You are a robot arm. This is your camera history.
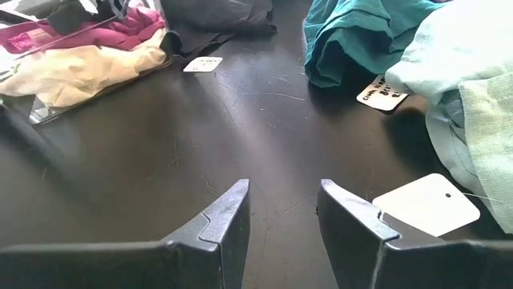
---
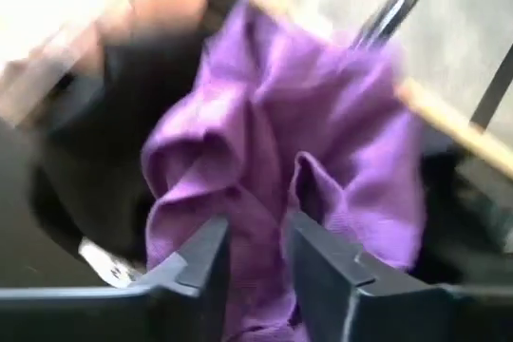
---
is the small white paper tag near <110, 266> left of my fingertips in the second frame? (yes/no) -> yes
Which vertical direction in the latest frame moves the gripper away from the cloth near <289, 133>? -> down
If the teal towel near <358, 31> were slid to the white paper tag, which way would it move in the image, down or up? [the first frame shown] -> down
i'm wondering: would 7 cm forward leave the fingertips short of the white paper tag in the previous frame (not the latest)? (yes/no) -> yes
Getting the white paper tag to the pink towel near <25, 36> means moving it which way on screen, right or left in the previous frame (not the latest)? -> left
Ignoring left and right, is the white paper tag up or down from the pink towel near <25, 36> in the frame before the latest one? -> down
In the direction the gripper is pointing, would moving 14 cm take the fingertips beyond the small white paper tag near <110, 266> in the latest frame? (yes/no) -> yes
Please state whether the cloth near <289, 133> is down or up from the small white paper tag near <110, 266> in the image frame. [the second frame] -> up
